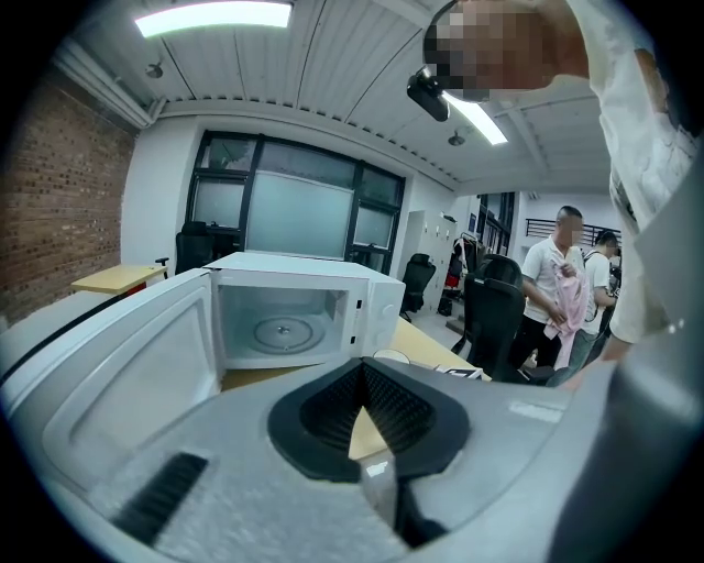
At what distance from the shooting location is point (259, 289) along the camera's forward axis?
0.52 m

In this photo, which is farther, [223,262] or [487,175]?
[487,175]

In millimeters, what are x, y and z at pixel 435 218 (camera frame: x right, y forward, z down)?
(1312, 2511, -1033)

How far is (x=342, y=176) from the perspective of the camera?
2542 mm

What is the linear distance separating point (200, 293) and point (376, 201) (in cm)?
308.5

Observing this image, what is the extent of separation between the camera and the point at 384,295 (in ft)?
1.28

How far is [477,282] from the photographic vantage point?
0.76m

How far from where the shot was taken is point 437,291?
9.712 feet

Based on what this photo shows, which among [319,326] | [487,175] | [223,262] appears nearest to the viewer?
[223,262]

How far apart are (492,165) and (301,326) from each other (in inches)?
139.84

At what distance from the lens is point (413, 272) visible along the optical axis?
2360 millimetres

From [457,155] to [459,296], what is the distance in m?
2.85

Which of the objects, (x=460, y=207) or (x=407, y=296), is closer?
(x=407, y=296)

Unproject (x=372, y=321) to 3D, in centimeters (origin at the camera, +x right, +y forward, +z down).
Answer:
(4.1, 39.8, 10.1)

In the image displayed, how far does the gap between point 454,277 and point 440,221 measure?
4.450 ft

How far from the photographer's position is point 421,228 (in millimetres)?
2485

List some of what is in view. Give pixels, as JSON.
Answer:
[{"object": "glass turntable", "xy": [279, 331]}]

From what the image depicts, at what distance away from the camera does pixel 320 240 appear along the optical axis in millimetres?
2687
